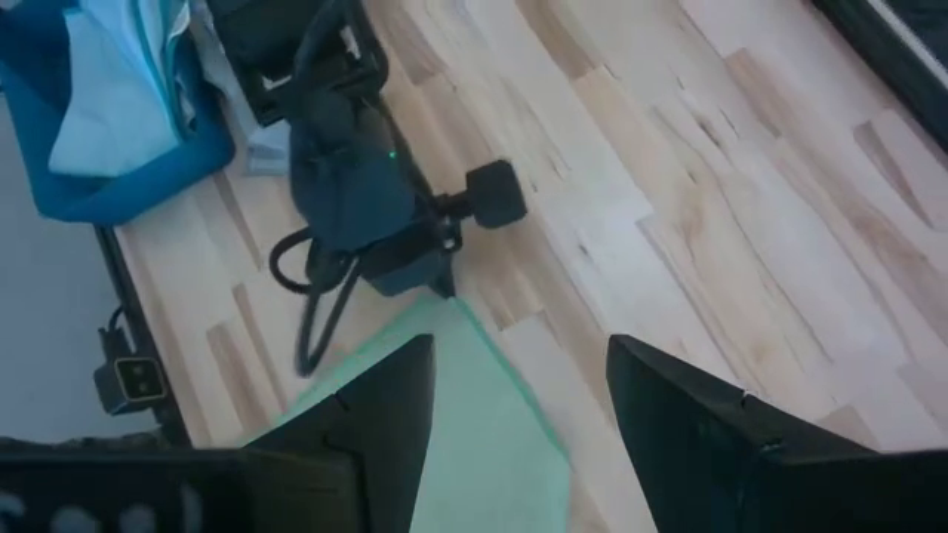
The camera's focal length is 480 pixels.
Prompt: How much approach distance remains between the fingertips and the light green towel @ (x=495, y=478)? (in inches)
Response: About 9.0 inches.

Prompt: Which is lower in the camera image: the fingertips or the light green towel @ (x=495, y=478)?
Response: The light green towel @ (x=495, y=478).

